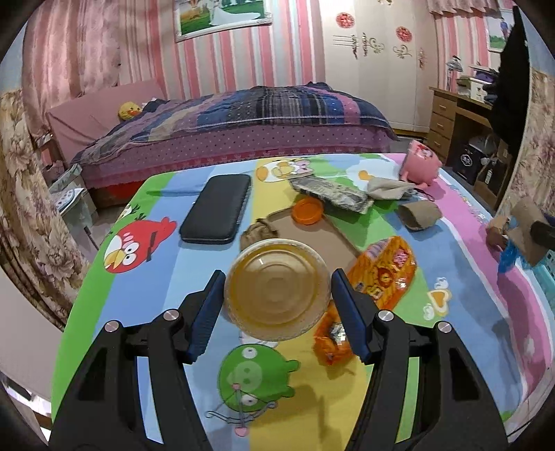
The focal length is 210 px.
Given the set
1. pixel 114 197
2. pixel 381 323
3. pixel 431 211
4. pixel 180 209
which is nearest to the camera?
pixel 381 323

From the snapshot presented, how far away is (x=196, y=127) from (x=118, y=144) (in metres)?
0.585

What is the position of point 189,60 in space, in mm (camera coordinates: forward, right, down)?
(2153, -1202, -2201)

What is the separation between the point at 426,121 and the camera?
207.7 centimetres

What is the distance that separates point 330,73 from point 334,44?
0.364m

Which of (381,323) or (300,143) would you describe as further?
(300,143)

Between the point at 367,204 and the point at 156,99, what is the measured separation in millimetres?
2842

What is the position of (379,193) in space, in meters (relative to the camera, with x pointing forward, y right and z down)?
(0.291, 0.151, -0.041)

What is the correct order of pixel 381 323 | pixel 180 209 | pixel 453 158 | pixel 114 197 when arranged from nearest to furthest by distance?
pixel 381 323 → pixel 180 209 → pixel 114 197 → pixel 453 158

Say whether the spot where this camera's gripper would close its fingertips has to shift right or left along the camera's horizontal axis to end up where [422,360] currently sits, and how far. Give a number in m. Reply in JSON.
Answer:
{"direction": "right", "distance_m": 0.056}

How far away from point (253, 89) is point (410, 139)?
1.961 metres

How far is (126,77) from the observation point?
65.47 inches

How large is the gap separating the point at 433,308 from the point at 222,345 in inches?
8.23

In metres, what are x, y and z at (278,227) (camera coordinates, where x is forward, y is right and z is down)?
(0.277, 0.001, 0.009)

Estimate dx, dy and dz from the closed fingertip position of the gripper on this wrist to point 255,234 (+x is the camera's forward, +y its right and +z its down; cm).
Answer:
(9.1, -2.2, -2.1)

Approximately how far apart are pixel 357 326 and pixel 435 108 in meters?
2.420

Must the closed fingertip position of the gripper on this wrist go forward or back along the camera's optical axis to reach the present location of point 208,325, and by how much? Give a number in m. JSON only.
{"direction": "back", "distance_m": 0.048}

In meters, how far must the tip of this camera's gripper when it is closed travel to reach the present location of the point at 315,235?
0.138

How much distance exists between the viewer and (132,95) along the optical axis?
5.758 feet

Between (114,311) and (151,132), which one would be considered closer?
(114,311)

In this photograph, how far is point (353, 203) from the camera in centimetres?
28.4

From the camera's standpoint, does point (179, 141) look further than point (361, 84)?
No

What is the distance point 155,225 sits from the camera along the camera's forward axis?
11.87 inches

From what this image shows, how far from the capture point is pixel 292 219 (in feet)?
0.940

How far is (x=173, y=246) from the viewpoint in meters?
0.263

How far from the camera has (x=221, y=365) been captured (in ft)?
0.483

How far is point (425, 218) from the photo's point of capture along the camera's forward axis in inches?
9.40
